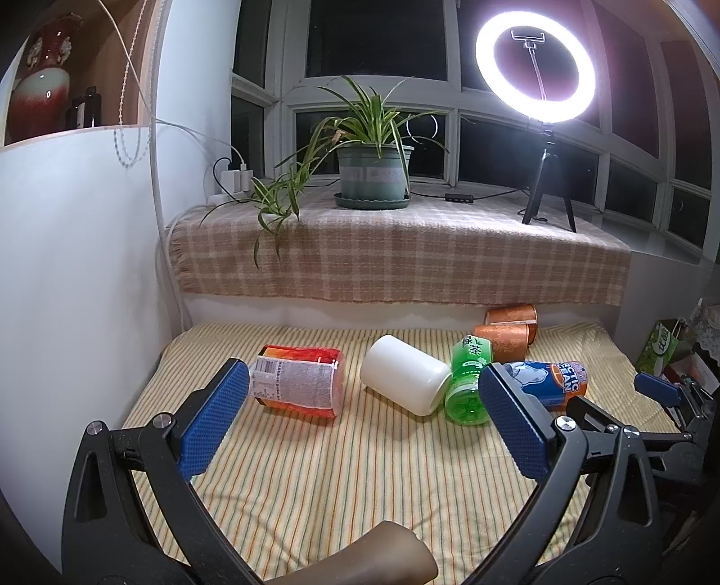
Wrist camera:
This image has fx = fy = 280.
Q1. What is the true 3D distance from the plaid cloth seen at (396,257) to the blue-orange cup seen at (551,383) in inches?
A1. About 11.4 in.

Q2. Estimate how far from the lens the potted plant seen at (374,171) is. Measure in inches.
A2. About 18.0 in.

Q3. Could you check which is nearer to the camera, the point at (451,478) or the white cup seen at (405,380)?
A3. The point at (451,478).

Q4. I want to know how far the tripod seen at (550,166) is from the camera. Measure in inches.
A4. About 16.3 in.

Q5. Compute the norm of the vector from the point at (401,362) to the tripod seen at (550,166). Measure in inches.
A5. About 18.3 in.

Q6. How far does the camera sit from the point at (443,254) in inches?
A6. About 16.1 in.

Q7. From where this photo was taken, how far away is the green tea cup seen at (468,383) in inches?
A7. About 11.1 in.

